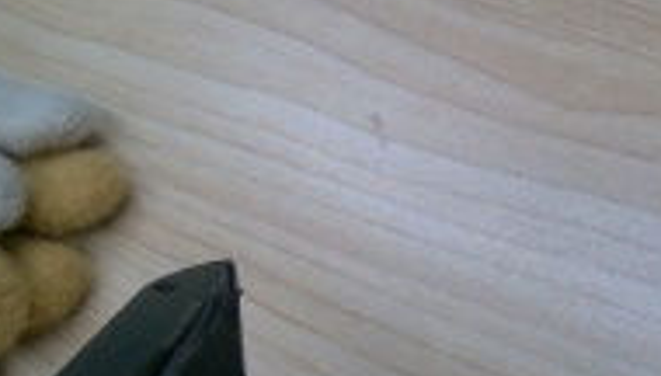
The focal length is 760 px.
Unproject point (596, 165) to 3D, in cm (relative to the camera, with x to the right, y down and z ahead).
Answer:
(5.4, -0.5, 15.0)

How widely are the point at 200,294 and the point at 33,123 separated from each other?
3.94 inches

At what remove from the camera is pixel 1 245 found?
162 millimetres

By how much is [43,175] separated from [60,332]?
0.109 ft

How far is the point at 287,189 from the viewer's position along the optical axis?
16.6 centimetres

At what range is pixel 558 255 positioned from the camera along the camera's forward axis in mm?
142

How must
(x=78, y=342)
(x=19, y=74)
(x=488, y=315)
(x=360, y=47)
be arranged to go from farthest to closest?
(x=19, y=74) > (x=360, y=47) > (x=78, y=342) > (x=488, y=315)

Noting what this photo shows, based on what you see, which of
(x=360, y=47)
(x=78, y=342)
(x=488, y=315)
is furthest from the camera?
(x=360, y=47)

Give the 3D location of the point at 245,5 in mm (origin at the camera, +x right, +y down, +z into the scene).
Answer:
(-20, -46, 199)

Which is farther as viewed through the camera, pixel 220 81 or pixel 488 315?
pixel 220 81

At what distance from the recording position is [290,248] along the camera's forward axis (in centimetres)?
15.8

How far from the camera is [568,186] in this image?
5.88 inches

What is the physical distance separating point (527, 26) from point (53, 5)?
0.415 ft

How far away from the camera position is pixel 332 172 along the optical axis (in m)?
0.166

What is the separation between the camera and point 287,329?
0.489 ft

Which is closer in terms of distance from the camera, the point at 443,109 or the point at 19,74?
the point at 443,109

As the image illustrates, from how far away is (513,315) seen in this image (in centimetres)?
13.8

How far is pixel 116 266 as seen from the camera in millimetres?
167

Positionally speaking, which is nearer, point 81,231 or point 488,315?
point 488,315

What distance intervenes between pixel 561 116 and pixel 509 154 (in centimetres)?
1.4

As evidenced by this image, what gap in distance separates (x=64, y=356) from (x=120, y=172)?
41 millimetres

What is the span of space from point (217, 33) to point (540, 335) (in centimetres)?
11.2

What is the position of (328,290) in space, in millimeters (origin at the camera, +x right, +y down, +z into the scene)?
(0, 21, 151)
